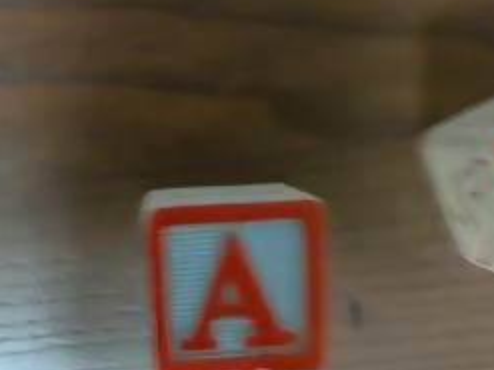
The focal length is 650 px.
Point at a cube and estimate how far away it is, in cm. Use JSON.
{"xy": [233, 235], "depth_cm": 10.6}
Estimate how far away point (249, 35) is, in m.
0.13
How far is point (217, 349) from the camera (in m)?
0.11
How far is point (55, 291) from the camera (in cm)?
13.8
